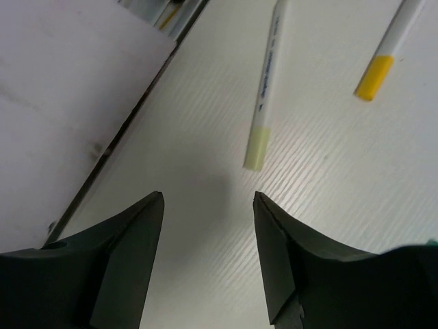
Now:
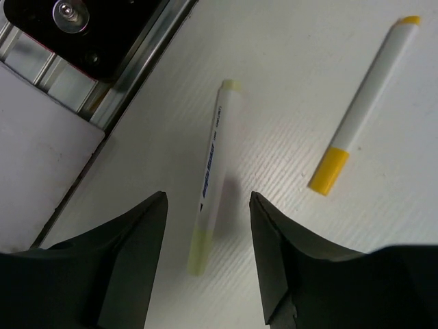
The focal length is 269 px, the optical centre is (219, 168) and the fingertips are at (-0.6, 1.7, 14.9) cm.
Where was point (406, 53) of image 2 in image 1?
out of view
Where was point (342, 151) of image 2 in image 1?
[387, 56]
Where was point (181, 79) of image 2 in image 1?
out of view
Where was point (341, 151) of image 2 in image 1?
[386, 57]
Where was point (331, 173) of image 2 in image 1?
[376, 80]
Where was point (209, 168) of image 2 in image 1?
[268, 72]
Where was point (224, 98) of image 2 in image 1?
[282, 8]
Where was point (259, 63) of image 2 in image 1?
out of view
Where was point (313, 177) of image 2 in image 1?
[358, 86]
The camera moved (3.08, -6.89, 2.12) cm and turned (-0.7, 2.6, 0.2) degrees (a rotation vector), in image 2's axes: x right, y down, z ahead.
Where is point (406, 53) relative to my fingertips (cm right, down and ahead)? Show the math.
In image 1: out of view, so can't triangulate
Depth: about 17.2 cm
Right of the camera: about 12.1 cm
Down from the camera: about -7.5 cm
From the fingertips = (right, down, depth) - fingertips = (12.1, -7.5, 17.2) - (-0.6, 1.7, 14.9) = (12.7, -9.2, 2.3) cm
Between the fingers? no
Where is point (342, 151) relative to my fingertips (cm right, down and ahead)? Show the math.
In image 1: (387, 56)
Lens distortion: small
Without the rotation = (387, 56) rotated by (0.7, -2.6, -0.2) degrees = (371, 55)
Disparity in y = 55 - 151 = -96 px
Pixels from centre = 55 - 168 = -113 px
Depth = (focal length * move down - pixels from centre * move ahead) / disparity = (269 * (-6.89) - (-113) * 2.12) / (-96) = (-1853.41 - (-239.56)) / (-96) = -1613.85 / (-96) = 16.8 cm
Right of the camera = (x - centre x) * depth / focal length = (342 - 219) * 16.8 / 269 = 7.7 cm
Down from the camera = (y - centre y) * depth / focal length = (151 - 168) * 16.8 / 269 = -1.1 cm
From the fingertips = (right, down, depth) - fingertips = (7.7, -1.1, 16.8) - (-0.6, 1.7, 14.9) = (8.3, -2.8, 1.9) cm
Between the fingers? no
